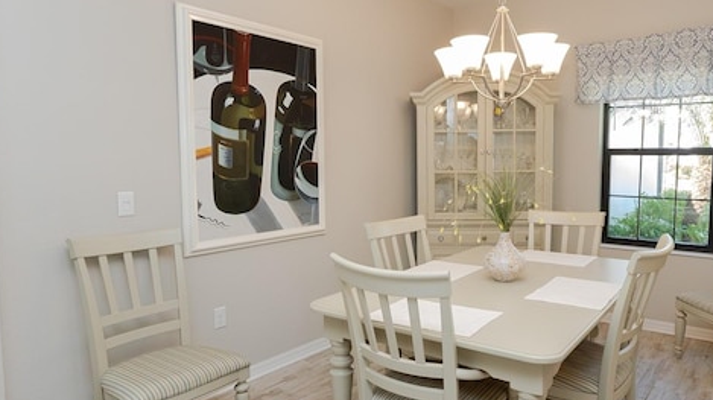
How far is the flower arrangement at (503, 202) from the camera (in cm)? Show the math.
Endpoints: (475, 182), (510, 231)
Actual span ~ 28.1 cm
Span in pixels = sqrt((510 - 475)**2 + (231 - 182)**2) = 60 px
Focal length ~ 510 px
Depth = focal length * actual span / span in pixels = 510 * 28.1 / 60 = 238.8 cm
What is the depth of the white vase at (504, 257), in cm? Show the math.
Endpoints: (504, 231), (504, 282)
Actual span ~ 24.1 cm
Span in pixels = 282 - 231 = 51 px
Depth = focal length * actual span / span in pixels = 510 * 24.1 / 51 = 241.0 cm
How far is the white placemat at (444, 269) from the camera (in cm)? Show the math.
Endpoints: (406, 270), (481, 267)
Actual span ~ 39.8 cm
Span in pixels = sqrt((481 - 406)**2 + (270 - 267)**2) = 75 px
Depth = focal length * actual span / span in pixels = 510 * 39.8 / 75 = 270.6 cm
